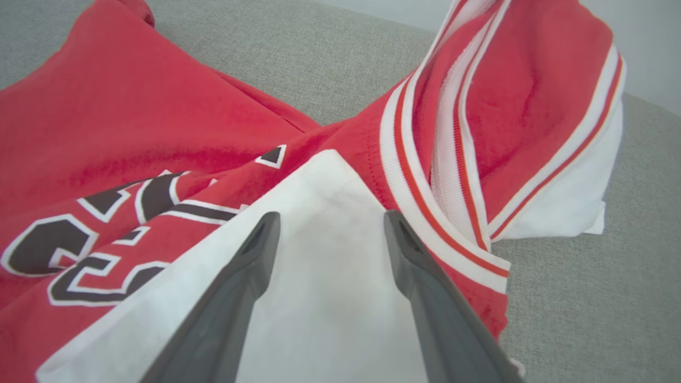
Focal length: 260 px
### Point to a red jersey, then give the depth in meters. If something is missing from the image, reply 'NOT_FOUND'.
(107,107), 0.148 meters

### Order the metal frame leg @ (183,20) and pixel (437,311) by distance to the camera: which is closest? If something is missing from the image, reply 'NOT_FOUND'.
NOT_FOUND

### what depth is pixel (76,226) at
About 0.108 meters.

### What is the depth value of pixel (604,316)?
About 0.149 meters.

